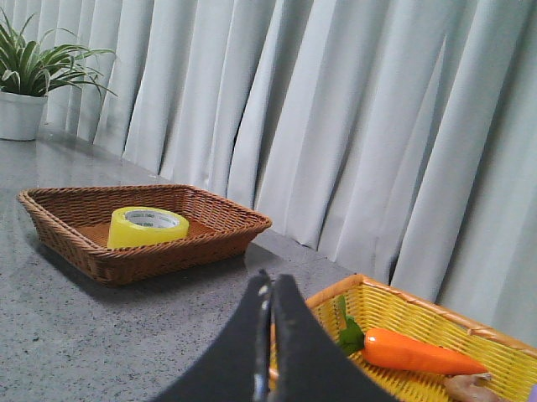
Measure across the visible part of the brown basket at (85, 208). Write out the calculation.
Physical size ≈ 32.1 cm
Opposite edges: (40, 238), (261, 231)
Size in pixels = √((261 − 40)² + (238 − 231)²) = 221 px
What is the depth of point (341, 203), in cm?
80.6
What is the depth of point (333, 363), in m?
0.071
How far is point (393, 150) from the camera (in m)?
0.695
